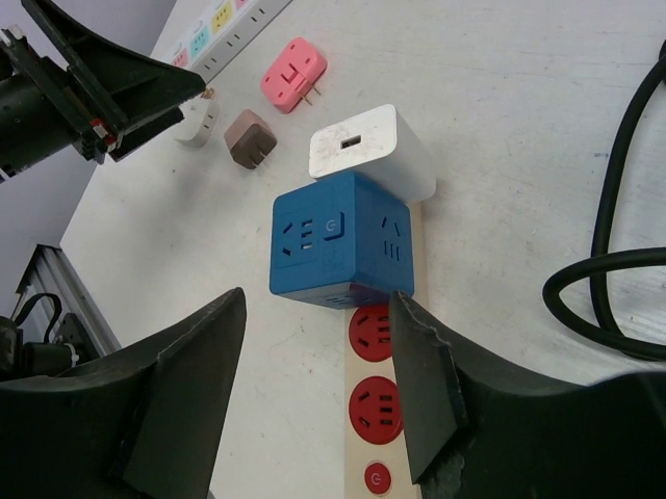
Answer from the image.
**In a photo editor, should I drag the white charger @ column 376, row 145 left or right to bring it horizontally closer to the brown plug @ column 251, row 139?**
left

**Which way does the white charger @ column 376, row 145 slide in the picture if it's pulled away from the brown plug @ column 251, row 139, right or left?**
right

**Suppose a radar at the camera lens pinged once. Would the echo off the brown plug @ column 251, row 139 arrive after the echo off the white charger @ column 376, row 145?**
yes

**Someone ordered these by distance from the lens, farthest first: the white charger @ column 376, row 145, then the pink adapter @ column 299, row 67. Is that wrong or correct?**
wrong

